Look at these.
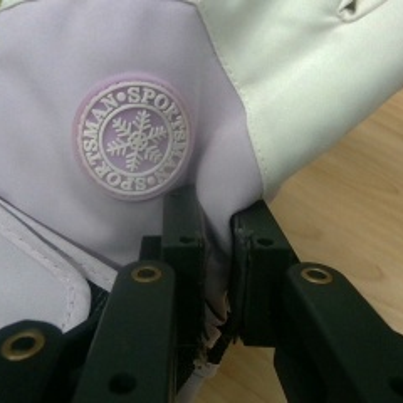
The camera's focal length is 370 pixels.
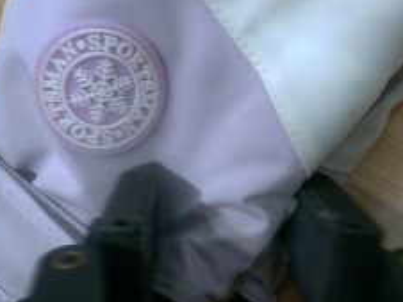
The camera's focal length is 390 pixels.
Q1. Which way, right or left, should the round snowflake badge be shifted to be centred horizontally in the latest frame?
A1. Right

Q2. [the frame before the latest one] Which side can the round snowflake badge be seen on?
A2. Left

